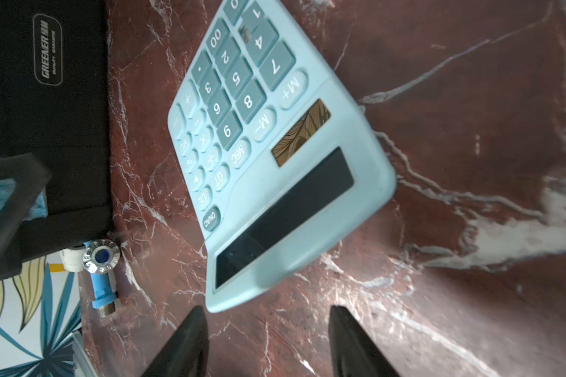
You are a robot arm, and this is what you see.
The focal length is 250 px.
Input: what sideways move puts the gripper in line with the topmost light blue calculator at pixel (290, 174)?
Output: right 1.0cm
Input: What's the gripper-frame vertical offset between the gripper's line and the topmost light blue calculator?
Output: up 3.8cm
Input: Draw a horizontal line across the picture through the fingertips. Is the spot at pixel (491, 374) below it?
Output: yes
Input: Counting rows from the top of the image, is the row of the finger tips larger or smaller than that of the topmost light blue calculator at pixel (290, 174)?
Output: larger
